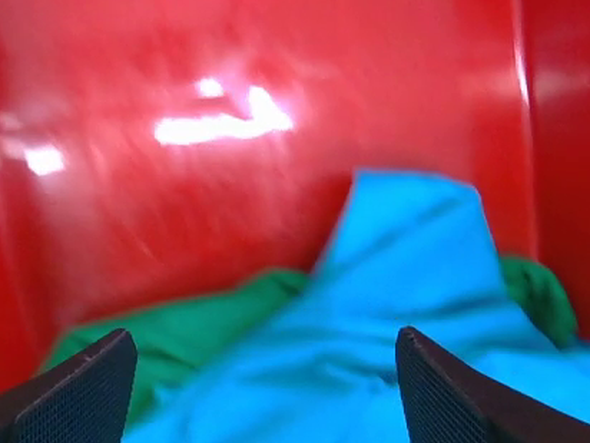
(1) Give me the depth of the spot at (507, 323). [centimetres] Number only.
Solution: 23.5
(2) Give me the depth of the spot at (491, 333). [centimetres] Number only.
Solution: 23.0
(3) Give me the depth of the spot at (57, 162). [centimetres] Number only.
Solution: 24.2
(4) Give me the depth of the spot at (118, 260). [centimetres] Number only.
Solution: 25.0
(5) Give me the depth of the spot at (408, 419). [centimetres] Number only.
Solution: 13.7
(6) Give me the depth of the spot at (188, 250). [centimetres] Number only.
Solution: 25.5
